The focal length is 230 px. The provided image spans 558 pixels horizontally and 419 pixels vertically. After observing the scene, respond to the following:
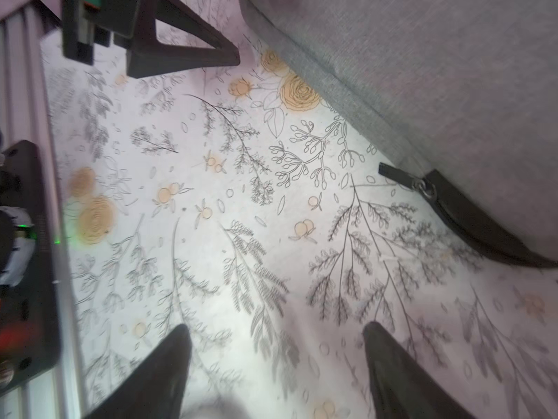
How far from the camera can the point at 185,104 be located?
21.3 centimetres

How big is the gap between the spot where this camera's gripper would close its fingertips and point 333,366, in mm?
65

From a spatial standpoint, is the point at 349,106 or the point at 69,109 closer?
the point at 349,106

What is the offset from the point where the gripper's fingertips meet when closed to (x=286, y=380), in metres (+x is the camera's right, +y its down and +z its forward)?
(0.005, 0.046, 0.046)

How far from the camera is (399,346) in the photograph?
80 mm

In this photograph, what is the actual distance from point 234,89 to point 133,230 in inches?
5.55

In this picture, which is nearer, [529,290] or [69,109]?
[529,290]

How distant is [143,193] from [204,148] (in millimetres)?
63

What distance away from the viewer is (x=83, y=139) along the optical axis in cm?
22.9

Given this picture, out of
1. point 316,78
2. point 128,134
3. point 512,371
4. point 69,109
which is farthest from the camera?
point 69,109

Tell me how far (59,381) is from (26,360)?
0.027 m

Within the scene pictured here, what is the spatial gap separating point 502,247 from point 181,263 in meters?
0.193

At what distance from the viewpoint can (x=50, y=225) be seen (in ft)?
0.677

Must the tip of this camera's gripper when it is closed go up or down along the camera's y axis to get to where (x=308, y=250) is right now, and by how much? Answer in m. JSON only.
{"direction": "up", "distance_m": 0.024}

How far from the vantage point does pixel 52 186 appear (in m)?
0.219

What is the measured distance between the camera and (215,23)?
23.4cm

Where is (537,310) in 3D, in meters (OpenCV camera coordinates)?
(0.140, 0.051, 0.128)

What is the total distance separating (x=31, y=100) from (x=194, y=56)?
0.234m

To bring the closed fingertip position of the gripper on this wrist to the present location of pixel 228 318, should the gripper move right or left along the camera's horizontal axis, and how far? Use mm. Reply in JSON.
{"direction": "left", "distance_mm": 33}

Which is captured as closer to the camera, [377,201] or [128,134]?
[377,201]

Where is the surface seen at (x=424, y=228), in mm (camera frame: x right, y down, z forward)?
(91, 11, 149)

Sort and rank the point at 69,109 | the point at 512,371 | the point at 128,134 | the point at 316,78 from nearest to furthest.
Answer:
the point at 512,371, the point at 316,78, the point at 128,134, the point at 69,109

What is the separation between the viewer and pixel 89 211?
20.4cm

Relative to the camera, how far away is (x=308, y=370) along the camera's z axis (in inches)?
5.54

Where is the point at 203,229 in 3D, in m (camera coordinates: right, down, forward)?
(-0.058, 0.014, 0.178)

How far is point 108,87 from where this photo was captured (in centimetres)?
24.0

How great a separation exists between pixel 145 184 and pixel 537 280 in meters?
0.272
